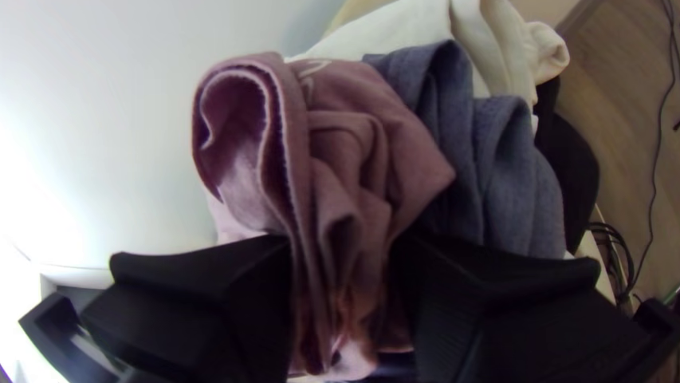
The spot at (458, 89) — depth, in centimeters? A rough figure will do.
9 cm
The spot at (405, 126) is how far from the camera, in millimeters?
85 mm
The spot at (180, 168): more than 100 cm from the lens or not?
no
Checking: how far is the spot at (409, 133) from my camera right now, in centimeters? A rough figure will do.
8 cm
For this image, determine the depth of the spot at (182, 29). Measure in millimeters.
332 mm
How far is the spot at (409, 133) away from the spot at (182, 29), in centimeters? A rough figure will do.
44 cm
